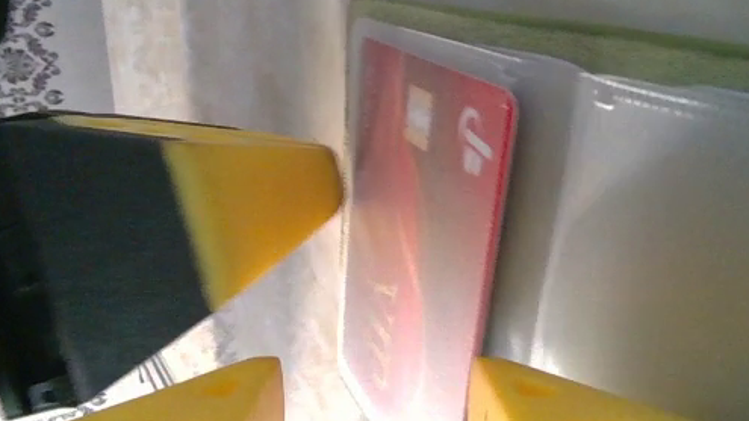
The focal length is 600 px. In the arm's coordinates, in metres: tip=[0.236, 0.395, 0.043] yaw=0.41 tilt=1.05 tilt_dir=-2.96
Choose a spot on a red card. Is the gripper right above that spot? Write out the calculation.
Red card: at (428, 232)
Spot straight below the gripper: (510, 339)
Error right in the image ≈ -0.017 m
Error up in the image ≈ 0.015 m
Image right, in the arm's axes = (cos(yaw), sin(yaw)) = (cos(0.41), sin(0.41)) = (0.917, 0.399)
Image up, in the arm's axes = (-sin(yaw), cos(yaw)) = (-0.399, 0.917)
Move = error right × image right + error up × image up = -0.017 × (0.917, 0.399) + 0.015 × (-0.399, 0.917) = (-0.022, 0.007) m
Target = tip + move = (0.236, 0.395) + (-0.022, 0.007) = (0.214, 0.402) m
Length of the move = √((-0.022)² + 0.007²) = 0.023 m
Lined up (within 0.02 m)? 0.023 ≥ 0.02, so no
